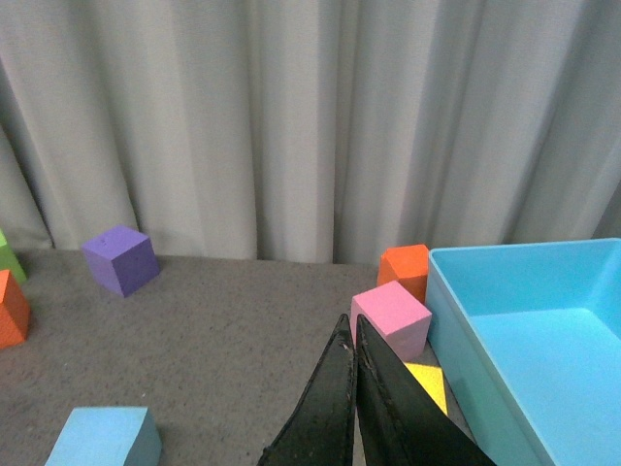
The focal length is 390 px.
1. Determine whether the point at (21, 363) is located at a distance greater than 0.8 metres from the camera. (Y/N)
N
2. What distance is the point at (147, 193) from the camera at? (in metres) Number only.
0.530
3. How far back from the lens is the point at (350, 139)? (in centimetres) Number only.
50.2
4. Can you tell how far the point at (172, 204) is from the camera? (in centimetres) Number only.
52.9
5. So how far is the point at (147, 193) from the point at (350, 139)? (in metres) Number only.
0.285
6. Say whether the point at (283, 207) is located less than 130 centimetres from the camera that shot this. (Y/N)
Y
